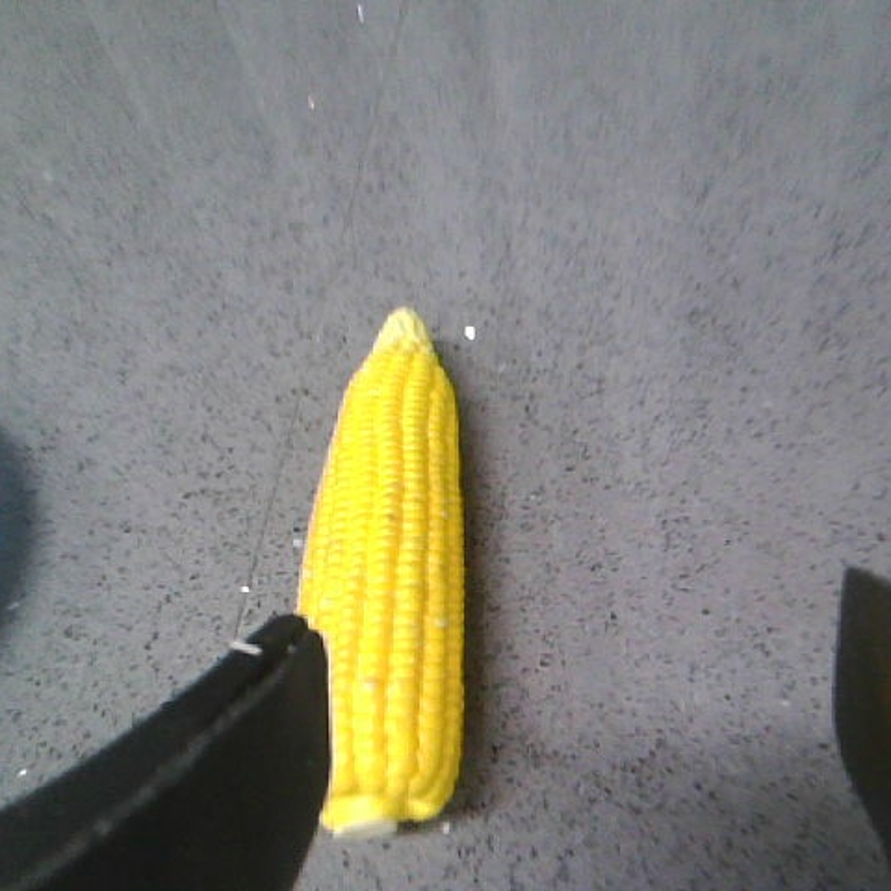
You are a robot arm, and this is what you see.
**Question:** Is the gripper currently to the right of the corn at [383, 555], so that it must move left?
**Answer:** yes

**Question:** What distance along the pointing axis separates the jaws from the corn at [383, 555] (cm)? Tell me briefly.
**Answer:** Roughly 13.7 cm ahead of the tips.

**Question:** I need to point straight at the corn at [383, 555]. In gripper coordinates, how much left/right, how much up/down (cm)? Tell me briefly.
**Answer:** Shift 5.8 cm to the left and 5.8 cm down.

